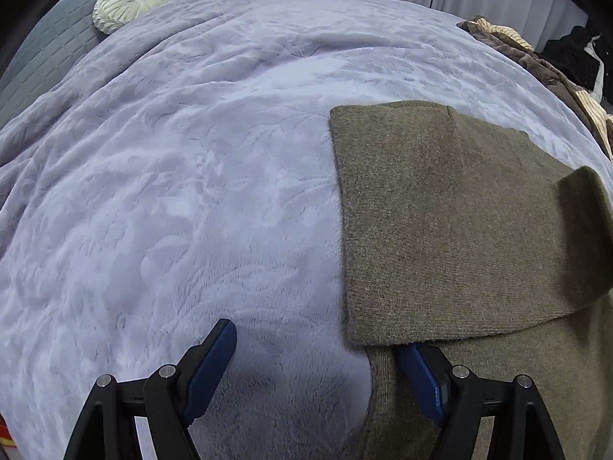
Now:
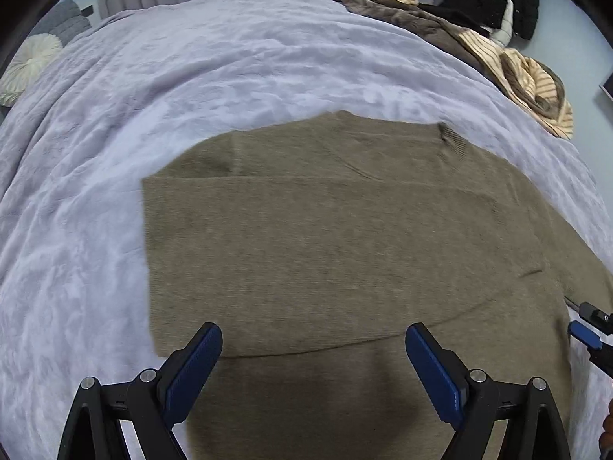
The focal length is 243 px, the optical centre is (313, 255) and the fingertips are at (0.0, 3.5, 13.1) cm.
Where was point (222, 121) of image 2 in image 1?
[422, 94]
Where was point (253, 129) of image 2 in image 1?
[460, 113]
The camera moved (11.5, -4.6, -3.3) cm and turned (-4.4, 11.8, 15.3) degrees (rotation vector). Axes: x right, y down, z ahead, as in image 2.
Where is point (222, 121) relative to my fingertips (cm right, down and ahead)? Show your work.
Match in image 1: (422, 94)
Lens distortion: too large to triangulate
Depth ≈ 21.0 cm
Right of the camera ≈ -9.3 cm
Down from the camera ≈ -13.7 cm
Offset = (right, down, depth) - fingertips = (-9.3, -13.7, 21.0) - (0.0, 3.5, 13.1) = (-9.3, -17.2, 7.9) cm
Between the fingers? no
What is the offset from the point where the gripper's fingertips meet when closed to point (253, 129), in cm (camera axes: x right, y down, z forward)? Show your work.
Match in image 1: (460, 113)
Lens distortion: too large to triangulate
Depth ≈ 19.9 cm
Right of the camera ≈ -5.6 cm
Down from the camera ≈ -11.7 cm
Offset = (right, down, depth) - fingertips = (-5.6, -11.7, 19.9) - (0.0, 3.5, 13.1) = (-5.6, -15.2, 6.8) cm
Between the fingers? no
